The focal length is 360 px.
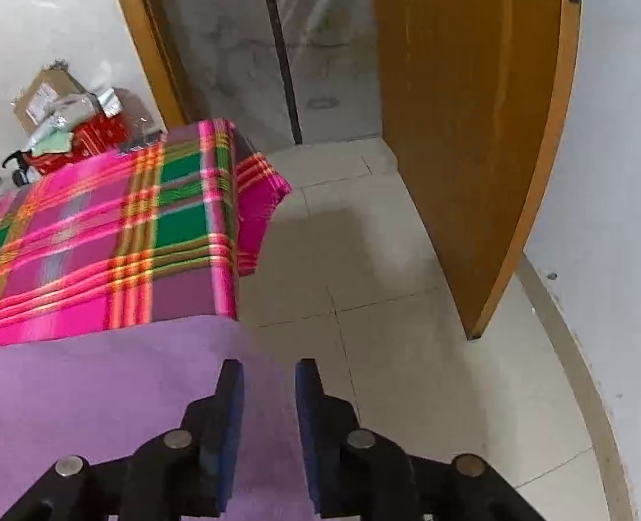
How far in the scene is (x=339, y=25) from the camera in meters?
1.20

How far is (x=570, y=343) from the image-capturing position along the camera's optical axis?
71.7cm

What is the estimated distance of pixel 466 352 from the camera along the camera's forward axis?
849 mm

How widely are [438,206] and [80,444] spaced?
101.4 cm

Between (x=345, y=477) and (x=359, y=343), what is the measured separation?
0.86 metres

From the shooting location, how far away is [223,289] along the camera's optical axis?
18.4 centimetres

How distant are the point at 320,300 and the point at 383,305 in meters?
0.18

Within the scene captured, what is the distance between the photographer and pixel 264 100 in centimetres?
138.5

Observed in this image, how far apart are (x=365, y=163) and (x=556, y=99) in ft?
3.52

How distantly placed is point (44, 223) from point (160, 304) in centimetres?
18.7

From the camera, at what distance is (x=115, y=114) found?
86.9 centimetres

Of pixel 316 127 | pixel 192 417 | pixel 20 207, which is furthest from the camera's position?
pixel 316 127

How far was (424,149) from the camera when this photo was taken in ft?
3.40

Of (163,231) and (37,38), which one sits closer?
(163,231)

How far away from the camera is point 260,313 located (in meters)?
1.00

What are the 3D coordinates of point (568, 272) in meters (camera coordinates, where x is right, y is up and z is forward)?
(0.602, -0.020, 0.711)

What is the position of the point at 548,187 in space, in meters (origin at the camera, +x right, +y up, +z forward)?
(0.572, 0.183, 0.748)

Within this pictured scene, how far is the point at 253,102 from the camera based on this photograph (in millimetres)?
1382

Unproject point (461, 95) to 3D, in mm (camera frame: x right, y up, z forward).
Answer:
(327, 369, 704)

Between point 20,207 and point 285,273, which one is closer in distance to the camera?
point 20,207

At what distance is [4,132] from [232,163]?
4.290 ft

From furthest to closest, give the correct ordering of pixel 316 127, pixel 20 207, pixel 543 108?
1. pixel 316 127
2. pixel 543 108
3. pixel 20 207

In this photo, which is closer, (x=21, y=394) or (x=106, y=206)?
(x=21, y=394)
